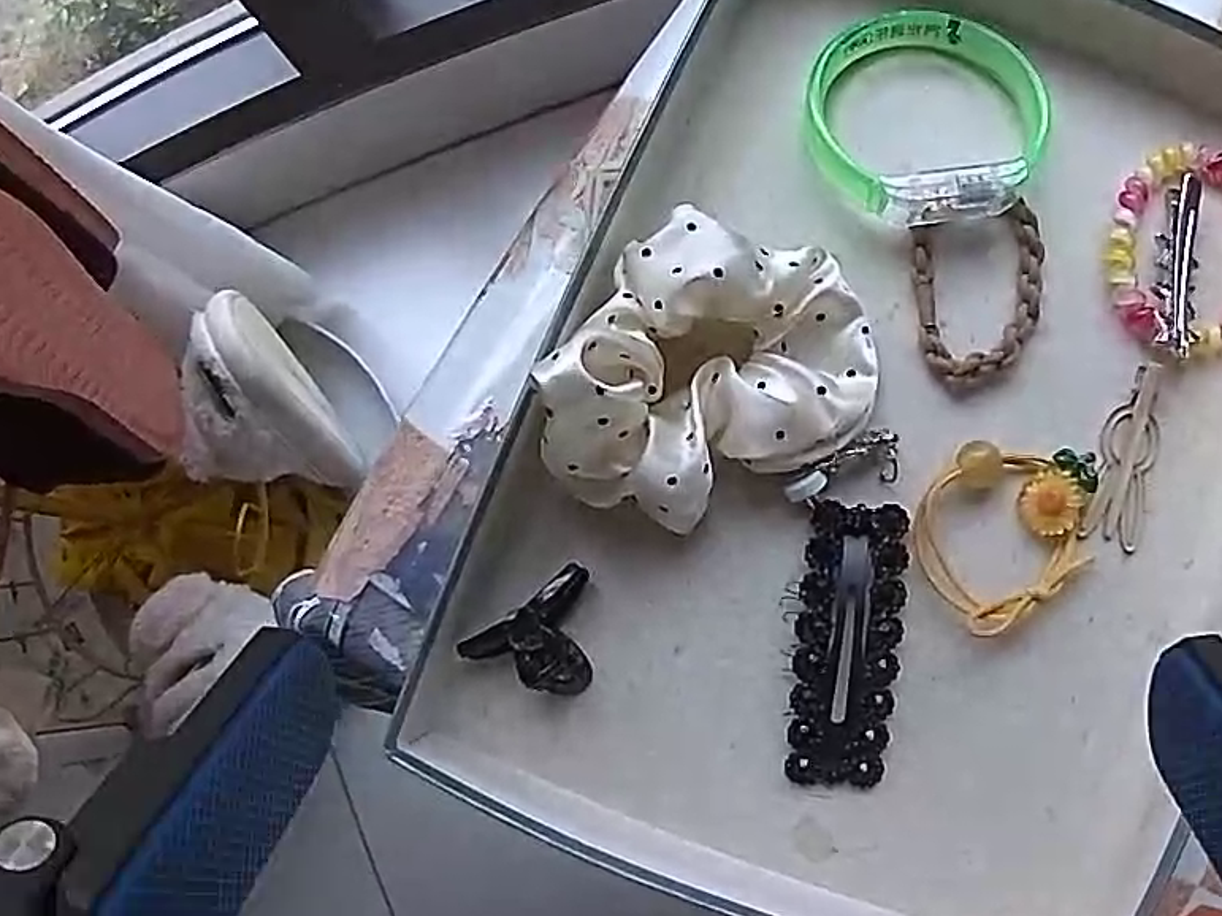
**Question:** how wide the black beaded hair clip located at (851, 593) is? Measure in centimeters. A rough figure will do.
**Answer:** 3 centimetres

